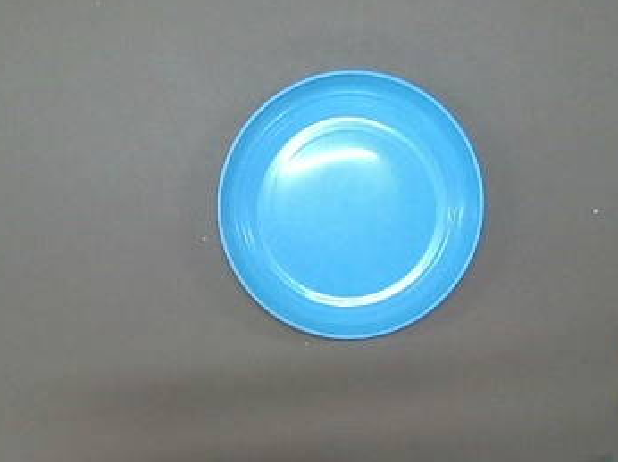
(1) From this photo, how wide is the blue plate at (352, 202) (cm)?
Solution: 19.6 centimetres
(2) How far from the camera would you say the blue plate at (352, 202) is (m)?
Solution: 0.531 metres
